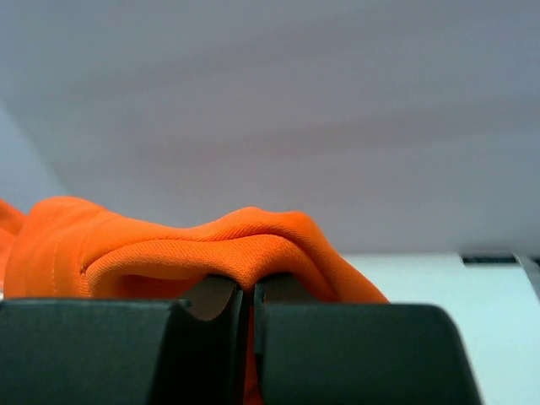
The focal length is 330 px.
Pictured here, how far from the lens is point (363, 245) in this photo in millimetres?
834

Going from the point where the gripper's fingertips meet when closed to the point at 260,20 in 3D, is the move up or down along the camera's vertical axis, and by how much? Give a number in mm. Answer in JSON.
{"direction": "up", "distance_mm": 336}

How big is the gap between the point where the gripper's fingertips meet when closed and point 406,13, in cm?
52.5

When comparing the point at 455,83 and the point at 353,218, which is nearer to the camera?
the point at 455,83

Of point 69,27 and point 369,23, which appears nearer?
point 369,23

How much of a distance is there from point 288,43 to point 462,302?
60.7 centimetres

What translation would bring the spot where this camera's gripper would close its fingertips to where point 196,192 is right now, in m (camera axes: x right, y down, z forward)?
(-0.184, -0.054, 0.699)

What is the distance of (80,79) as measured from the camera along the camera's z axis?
0.715m

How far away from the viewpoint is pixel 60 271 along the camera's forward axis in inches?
5.52

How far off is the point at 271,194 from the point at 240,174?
8.9cm

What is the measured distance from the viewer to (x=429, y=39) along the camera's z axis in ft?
1.707

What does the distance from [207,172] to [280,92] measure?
276 mm

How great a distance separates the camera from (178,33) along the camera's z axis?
1.984 feet

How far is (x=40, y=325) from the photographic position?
0.105 feet

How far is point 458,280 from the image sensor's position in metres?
0.707

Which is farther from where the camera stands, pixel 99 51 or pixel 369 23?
pixel 99 51

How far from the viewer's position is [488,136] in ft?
1.948

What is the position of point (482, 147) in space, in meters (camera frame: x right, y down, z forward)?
(0.394, -0.112, 0.608)

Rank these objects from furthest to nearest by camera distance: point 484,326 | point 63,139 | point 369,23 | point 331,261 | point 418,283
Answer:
point 63,139
point 418,283
point 484,326
point 369,23
point 331,261

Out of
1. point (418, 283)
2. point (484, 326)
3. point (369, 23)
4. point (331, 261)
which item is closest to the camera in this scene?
point (331, 261)

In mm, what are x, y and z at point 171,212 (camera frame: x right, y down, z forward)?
(-275, 13, 921)

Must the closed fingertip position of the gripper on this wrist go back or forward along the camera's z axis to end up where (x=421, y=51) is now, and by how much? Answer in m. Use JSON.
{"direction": "forward", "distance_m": 0.383}

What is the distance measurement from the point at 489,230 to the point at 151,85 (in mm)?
795

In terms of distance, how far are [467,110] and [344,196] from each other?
288 millimetres

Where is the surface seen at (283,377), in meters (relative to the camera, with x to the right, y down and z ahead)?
(0.001, 0.015, 0.029)

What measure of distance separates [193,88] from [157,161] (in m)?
0.230

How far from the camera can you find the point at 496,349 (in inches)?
22.94
